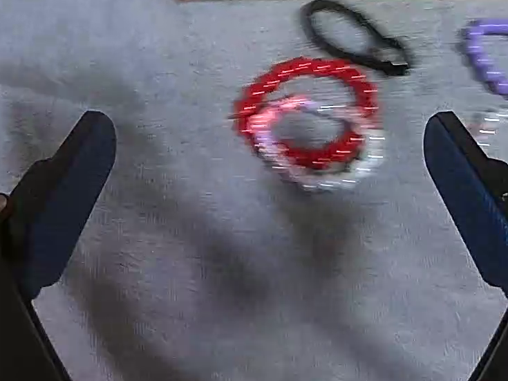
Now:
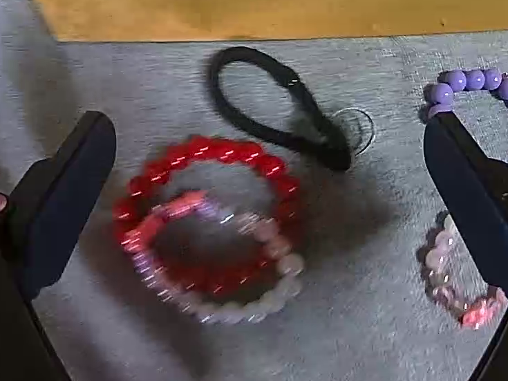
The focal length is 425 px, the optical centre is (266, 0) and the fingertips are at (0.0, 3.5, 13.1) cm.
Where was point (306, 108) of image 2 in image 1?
[375, 40]
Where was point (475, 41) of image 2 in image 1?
[498, 1]
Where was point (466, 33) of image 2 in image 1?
out of view
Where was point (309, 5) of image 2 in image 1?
out of view
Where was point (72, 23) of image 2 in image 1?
out of view
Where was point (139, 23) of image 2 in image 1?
out of view
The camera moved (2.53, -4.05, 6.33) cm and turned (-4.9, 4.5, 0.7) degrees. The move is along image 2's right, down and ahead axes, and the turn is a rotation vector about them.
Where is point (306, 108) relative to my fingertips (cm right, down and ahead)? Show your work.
Match in image 1: (375, 40)
Lens distortion: small
With the camera's turn undone = (375, 40) rotated by (4.9, -4.5, -0.7) degrees = (340, 2)
Disparity in y = 2 - 108 = -106 px
Pixels from centre = 2 - 0 = 2 px
Depth = (focal length · move down - pixels from centre · move ahead) / disparity = (425 · (-4.05) - 2 · 6.33) / (-106) = (-1721.25 - 12.66) / (-106) = -1733.91 / (-106) = 16.4 cm
Right of the camera ≈ 1.6 cm
Down from the camera ≈ 4.3 cm
Offset = (right, down, depth) - fingertips = (1.6, 4.3, 16.4) - (0.0, 3.5, 13.1) = (1.6, 0.8, 3.3) cm
Is that point where the fingertips would close? no
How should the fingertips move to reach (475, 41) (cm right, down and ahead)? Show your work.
Match in image 1: (498, 1)
Lens distortion: significant, but it mostly cancels in the depth
With the camera's turn undone = (498, 1) rotated by (4.9, -4.5, -0.7) degrees = (457, -37)
Disparity in y = -37 - 41 = -78 px
Pixels from centre = -37 - 0 = -37 px
Depth = (focal length · move down - pixels from centre · move ahead) / disparity = (425 · (-4.05) - (-37) · 6.33) / (-78) = (-1721.25 - (-234.21)) / (-78) = -1487.04 / (-78) = 19.1 cm
Right of the camera ≈ 10.3 cm
Down from the camera ≈ 2.0 cm
Offset = (right, down, depth) - fingertips = (10.3, 2.0, 19.1) - (0.0, 3.5, 13.1) = (10.3, -1.5, 6.0) cm
Is that point where the fingertips would close? no
